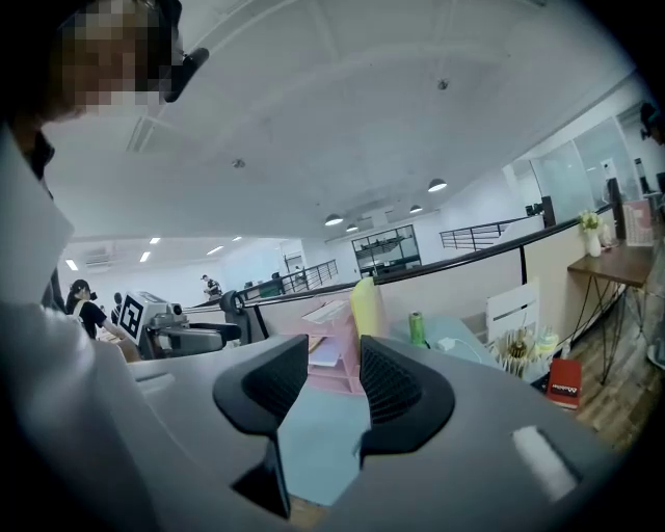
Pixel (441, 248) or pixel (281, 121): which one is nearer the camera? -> pixel (281, 121)
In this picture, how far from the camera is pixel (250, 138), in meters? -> approx. 2.01 m
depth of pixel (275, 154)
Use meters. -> approx. 2.54 m
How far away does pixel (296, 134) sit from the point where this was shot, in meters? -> approx. 2.32 m
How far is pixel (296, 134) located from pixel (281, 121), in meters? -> approx. 0.40 m
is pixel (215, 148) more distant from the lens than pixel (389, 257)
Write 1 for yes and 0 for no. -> 0
